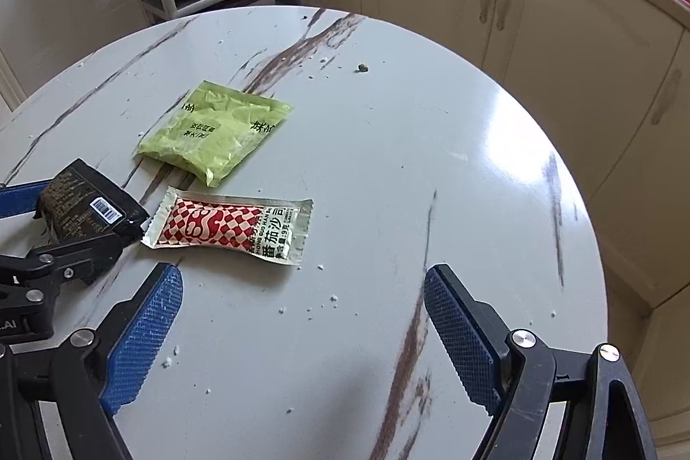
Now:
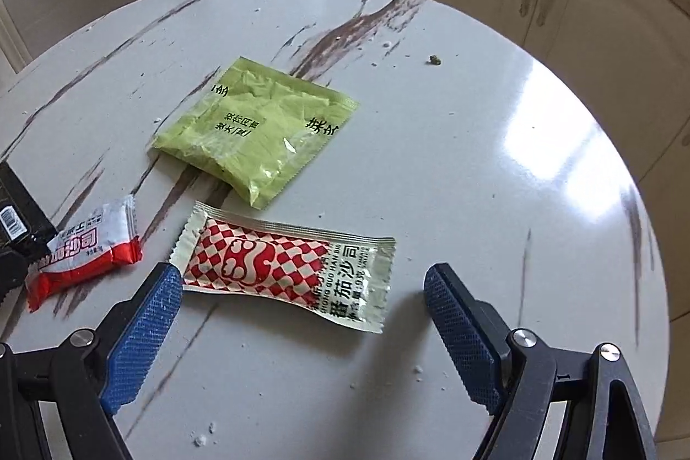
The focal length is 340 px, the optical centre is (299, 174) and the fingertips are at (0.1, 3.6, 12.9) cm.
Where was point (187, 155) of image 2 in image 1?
[162, 155]
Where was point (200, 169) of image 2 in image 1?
[172, 164]
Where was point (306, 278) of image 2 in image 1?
[244, 230]
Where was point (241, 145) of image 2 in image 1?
[201, 143]
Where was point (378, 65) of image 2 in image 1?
[314, 77]
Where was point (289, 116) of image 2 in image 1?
[238, 121]
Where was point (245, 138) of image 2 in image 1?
[204, 139]
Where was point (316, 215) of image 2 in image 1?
[256, 190]
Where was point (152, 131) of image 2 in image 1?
[137, 142]
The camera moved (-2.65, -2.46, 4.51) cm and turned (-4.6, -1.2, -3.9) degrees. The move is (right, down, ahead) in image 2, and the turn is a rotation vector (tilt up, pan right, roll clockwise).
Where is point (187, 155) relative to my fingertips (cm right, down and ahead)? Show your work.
Match in image 1: (162, 155)
Lens distortion: small
Corrected for the turn = (162, 155) rotated by (4.6, 1.2, 3.9) degrees = (172, 119)
Parallax in y = 119 - 155 = -36 px
Pixels from centre = 119 - 174 = -55 px
Depth = (focal length * move down - pixels from centre * move ahead) / parallax = (340 * (-2.46) - (-55) * 4.51) / (-36) = (-836.4 - (-248.05)) / (-36) = -588.35 / (-36) = 16.3 cm
Right of the camera ≈ -5.6 cm
Down from the camera ≈ -0.9 cm
Offset = (right, down, depth) - fingertips = (-5.6, -0.9, 16.3) - (0.1, 3.6, 12.9) = (-5.7, -4.5, 3.4) cm
Is that point where the fingertips would close? no
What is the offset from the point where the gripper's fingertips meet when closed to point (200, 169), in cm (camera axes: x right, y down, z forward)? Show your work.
Match in image 1: (172, 164)
Lens distortion: small
Corrected for the turn = (172, 164) rotated by (4.6, 1.2, 3.9) degrees = (181, 128)
Parallax in y = 128 - 169 = -41 px
Pixels from centre = 128 - 174 = -46 px
Depth = (focal length * move down - pixels from centre * move ahead) / parallax = (340 * (-2.46) - (-46) * 4.51) / (-41) = (-836.4 - (-207.46)) / (-41) = -628.94 / (-41) = 15.3 cm
Right of the camera ≈ -4.6 cm
Down from the camera ≈ -0.3 cm
Offset = (right, down, depth) - fingertips = (-4.6, -0.3, 15.3) - (0.1, 3.6, 12.9) = (-4.7, -3.9, 2.4) cm
Is that point where the fingertips would close? no
